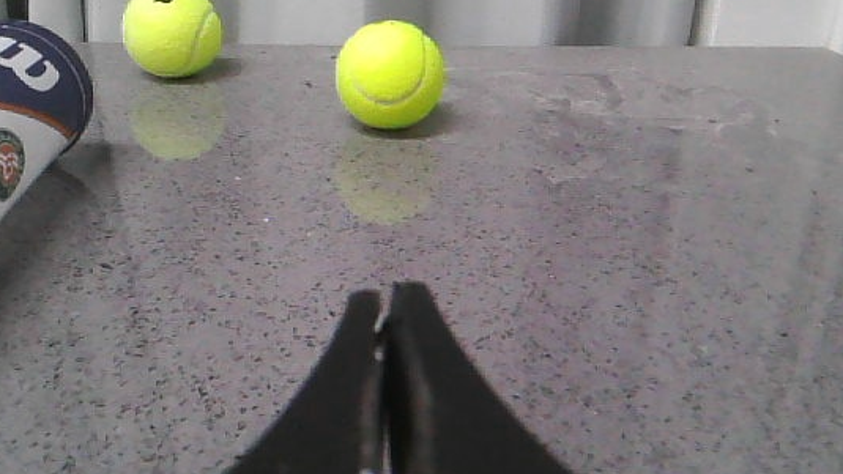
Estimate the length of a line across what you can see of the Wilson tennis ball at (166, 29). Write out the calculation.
Real size ≈ 6.7 cm
Edge pixels: (123, 29), (222, 29)
Apparent size = 222 − 123 = 99 px
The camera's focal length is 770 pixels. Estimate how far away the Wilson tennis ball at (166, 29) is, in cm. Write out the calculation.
Distance from the camera = focal length × real size / apparent size = 770 × 6.7 / 99 = 52.1 cm
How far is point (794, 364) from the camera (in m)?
0.278
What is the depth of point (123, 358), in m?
0.267
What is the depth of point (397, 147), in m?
0.459
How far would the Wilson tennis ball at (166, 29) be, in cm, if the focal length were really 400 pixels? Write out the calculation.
Distance from the camera = focal length × real size / apparent size = 400 × 6.7 / 99 = 27.1 cm
